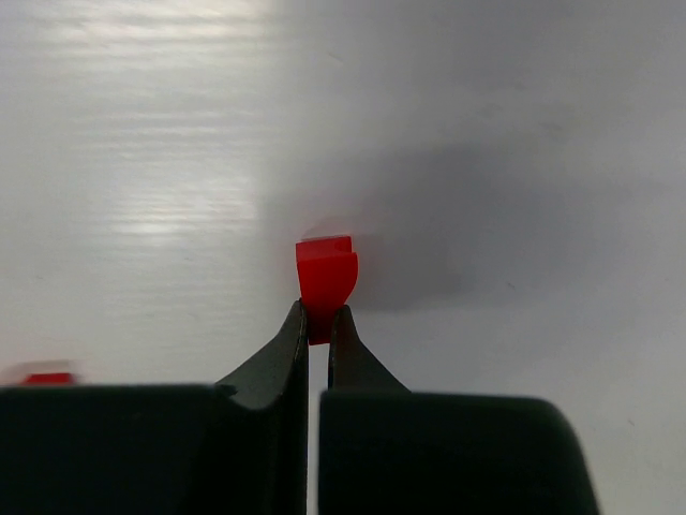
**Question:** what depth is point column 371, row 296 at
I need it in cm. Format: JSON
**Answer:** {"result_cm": 15.5}

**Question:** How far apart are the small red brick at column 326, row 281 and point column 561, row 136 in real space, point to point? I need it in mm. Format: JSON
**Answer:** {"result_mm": 87}

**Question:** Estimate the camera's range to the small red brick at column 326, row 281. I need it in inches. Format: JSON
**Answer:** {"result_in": 5.3}

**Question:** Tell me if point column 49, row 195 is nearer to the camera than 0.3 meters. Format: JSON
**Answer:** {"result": true}

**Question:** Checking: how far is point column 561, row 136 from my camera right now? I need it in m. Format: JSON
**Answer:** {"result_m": 0.131}

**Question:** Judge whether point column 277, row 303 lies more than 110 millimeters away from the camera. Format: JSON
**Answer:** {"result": true}

